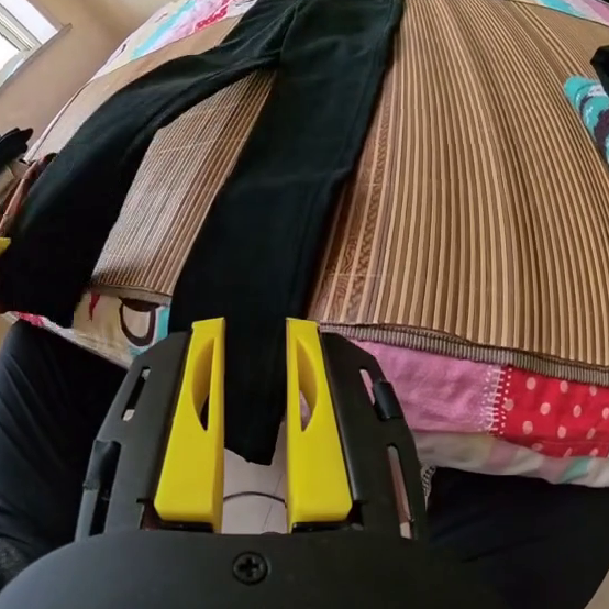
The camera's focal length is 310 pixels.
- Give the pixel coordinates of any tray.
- I can't spot any tray.
- how far past the surface at 372,336 is the surface at 343,167, depth-wise
Measure in centimetres. Use a full sentence.
- Seen from the camera, the surface at 343,167 lies further off than the surface at 372,336 by about 6.7 centimetres.
- Locate any black pants and estimate the distance from the camera (centimetres).
- 306,122, 34.8 centimetres
